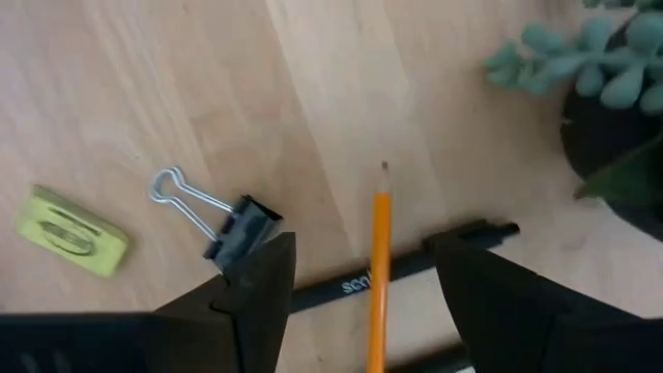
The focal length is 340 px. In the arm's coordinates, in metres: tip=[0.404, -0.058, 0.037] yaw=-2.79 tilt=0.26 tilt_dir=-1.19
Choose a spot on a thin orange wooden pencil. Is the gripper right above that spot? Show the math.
Thin orange wooden pencil: at (379, 271)
Where the gripper would land: (357, 219)
Error right in the image ≈ 0.010 m
Error up in the image ≈ -0.021 m
Image right, in the arm's axes = (cos(yaw), sin(yaw)) = (cos(-2.79), sin(-2.79)) = (-0.939, -0.344)
Image up, in the arm's axes = (-sin(yaw), cos(yaw)) = (0.344, -0.939)
Move = error right · image right + error up · image up = 0.010 · (-0.939, -0.344) + (-0.021) · (0.344, -0.939) = (-0.017, 0.016) m
Target = tip + move = (0.404, -0.058) + (-0.017, 0.016) = (0.387, -0.042) m
Length of the move = √((-0.017)² + 0.016²) = 0.023 m
Lined up (within 0.02 m)? 0.023 ≥ 0.02, so no
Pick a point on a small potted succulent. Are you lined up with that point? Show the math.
Small potted succulent: at (622, 93)
Where the gripper would land: (357, 219)
Error right in the image ≈ 0.070 m
Error up in the image ≈ 0.047 m
Image right, in the arm's axes = (cos(yaw), sin(yaw)) = (cos(-2.79), sin(-2.79)) = (-0.939, -0.344)
Image up, in the arm's axes = (-sin(yaw), cos(yaw)) = (0.344, -0.939)
Move = error right · image right + error up · image up = 0.070 · (-0.939, -0.344) + 0.047 · (0.344, -0.939) = (-0.050, -0.068) m
Target = tip + move = (0.404, -0.058) + (-0.050, -0.068) = (0.354, -0.126) m
Length of the move = √((-0.050)² + (-0.068)²) = 0.084 m
Lined up (within 0.02 m)? 0.084 ≥ 0.02, so no
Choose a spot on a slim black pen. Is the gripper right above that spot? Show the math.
Slim black pen: at (414, 263)
Where the gripper would land: (357, 219)
Error right in the image ≈ 0.026 m
Error up in the image ≈ -0.019 m
Image right, in the arm's axes = (cos(yaw), sin(yaw)) = (cos(-2.79), sin(-2.79)) = (-0.939, -0.344)
Image up, in the arm's axes = (-sin(yaw), cos(yaw)) = (0.344, -0.939)
Move = error right · image right + error up · image up = 0.026 · (-0.939, -0.344) + (-0.019) · (0.344, -0.939) = (-0.031, 0.009) m
Target = tip + move = (0.404, -0.058) + (-0.031, 0.009) = (0.373, -0.049) m
Length of the move = √((-0.031)² + 0.009²) = 0.032 m
Lined up (within 0.02 m)? 0.032 ≥ 0.02, so no
